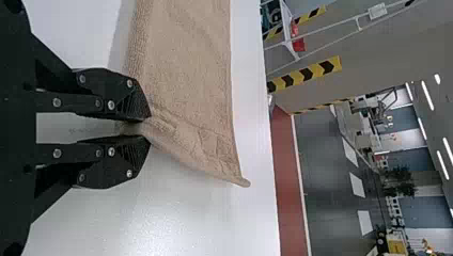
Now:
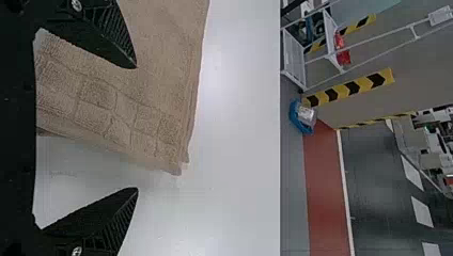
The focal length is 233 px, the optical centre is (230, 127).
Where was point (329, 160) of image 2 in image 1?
[285, 143]
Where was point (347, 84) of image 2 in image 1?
[302, 71]
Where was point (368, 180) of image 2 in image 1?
[317, 160]
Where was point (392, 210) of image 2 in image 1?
[336, 185]
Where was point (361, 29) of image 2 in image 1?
[312, 19]
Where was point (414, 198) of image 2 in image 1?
[351, 174]
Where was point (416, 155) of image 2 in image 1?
[353, 136]
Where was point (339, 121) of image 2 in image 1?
[293, 106]
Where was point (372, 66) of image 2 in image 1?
[323, 54]
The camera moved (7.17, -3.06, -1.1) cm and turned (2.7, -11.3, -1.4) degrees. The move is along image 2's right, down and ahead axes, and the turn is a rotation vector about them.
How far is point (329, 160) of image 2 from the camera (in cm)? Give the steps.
Same point in image 1: (285, 143)
Lens distortion: small
Without the rotation = (285, 143) rotated by (-2.7, 11.3, 1.4) degrees = (336, 158)
Parallax in x = 336 - 329 = 7 px, too small to triangulate
Depth ≈ 256.6 cm
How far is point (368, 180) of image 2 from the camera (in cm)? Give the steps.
Same point in image 1: (317, 160)
Lens distortion: small
Without the rotation = (317, 160) rotated by (-2.7, 11.3, 1.4) degrees = (374, 178)
Parallax in x = 374 - 368 = 6 px, too small to triangulate
Depth ≈ 330.9 cm
